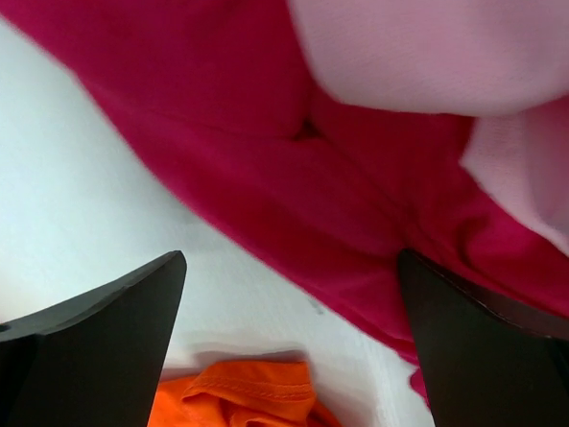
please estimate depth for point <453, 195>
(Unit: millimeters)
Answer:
131 mm
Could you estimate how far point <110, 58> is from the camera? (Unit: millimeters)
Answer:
120 mm
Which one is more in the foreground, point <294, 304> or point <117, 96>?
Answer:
point <117, 96>
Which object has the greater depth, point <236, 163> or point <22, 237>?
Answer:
point <22, 237>
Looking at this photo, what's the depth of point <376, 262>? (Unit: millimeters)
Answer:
149 mm
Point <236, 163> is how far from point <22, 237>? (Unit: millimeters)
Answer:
130 mm
